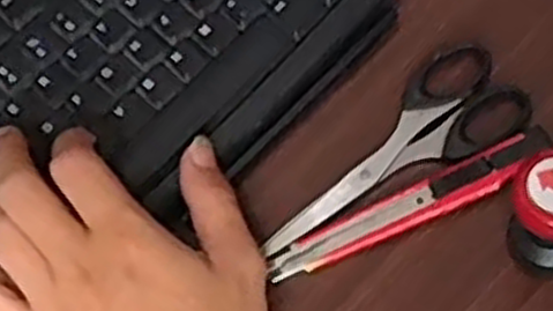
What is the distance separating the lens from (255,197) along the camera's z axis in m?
0.445

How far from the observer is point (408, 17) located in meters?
0.459

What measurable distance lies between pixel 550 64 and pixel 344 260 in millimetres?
142

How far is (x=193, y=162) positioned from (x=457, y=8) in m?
0.154

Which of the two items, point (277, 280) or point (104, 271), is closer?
point (104, 271)

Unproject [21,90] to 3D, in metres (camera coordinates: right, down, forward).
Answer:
(-0.122, -0.031, 0.465)

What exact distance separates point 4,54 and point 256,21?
124 mm

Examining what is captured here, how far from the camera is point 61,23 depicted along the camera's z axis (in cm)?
47.3

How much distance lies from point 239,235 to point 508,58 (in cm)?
16.0

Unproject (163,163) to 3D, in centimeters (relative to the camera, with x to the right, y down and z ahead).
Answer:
(-5.3, 0.4, 44.3)

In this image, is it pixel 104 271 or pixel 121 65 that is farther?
pixel 121 65

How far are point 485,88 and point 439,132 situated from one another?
32mm

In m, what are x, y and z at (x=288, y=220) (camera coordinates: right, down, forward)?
(0.006, 0.031, 0.440)

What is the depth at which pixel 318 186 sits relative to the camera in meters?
0.443

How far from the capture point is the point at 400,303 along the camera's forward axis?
0.410 metres

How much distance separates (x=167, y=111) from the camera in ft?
1.483

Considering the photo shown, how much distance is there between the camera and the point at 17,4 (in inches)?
18.94

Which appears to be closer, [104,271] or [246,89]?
[104,271]

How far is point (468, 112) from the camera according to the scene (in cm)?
43.4

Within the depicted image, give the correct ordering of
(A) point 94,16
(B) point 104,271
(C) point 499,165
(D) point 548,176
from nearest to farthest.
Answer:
(D) point 548,176 < (B) point 104,271 < (C) point 499,165 < (A) point 94,16

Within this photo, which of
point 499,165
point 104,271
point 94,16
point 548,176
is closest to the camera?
point 548,176

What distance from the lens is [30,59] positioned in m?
0.469

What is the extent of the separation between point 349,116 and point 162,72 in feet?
0.307
